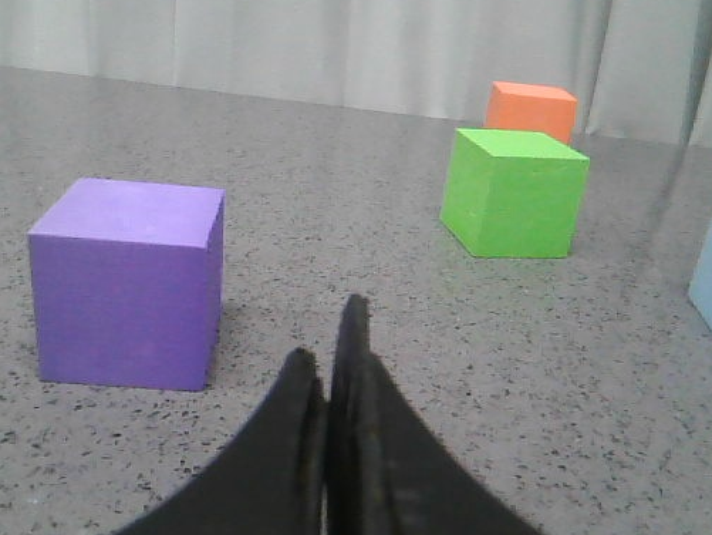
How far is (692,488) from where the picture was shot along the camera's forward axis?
0.810ft

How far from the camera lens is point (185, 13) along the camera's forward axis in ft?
2.337

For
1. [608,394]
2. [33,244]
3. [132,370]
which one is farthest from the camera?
[608,394]

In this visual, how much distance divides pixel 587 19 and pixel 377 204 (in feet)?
1.247

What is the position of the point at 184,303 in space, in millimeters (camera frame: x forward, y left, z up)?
(247, 61, -13)

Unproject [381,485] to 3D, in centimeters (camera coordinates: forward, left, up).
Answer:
(7.8, -0.3, -2.4)

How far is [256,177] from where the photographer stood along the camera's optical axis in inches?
19.57

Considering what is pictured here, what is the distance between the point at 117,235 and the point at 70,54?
586mm

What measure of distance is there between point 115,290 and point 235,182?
9.82 inches

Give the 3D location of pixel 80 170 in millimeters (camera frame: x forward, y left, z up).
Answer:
(472, 188, 67)

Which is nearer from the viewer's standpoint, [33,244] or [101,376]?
[33,244]

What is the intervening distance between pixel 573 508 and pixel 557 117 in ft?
1.363

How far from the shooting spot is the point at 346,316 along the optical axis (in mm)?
138

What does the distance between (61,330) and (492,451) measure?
159 mm

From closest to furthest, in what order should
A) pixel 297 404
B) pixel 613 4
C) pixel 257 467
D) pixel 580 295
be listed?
pixel 257 467
pixel 297 404
pixel 580 295
pixel 613 4

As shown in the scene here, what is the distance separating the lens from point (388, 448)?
86mm

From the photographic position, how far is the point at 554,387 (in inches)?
11.54

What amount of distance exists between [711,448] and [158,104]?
555mm

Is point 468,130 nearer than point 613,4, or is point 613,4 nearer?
point 468,130

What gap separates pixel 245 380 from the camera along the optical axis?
27.2 centimetres

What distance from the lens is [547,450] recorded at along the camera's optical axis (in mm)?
256

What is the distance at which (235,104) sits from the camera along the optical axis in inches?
27.41

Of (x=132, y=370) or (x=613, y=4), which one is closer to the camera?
(x=132, y=370)
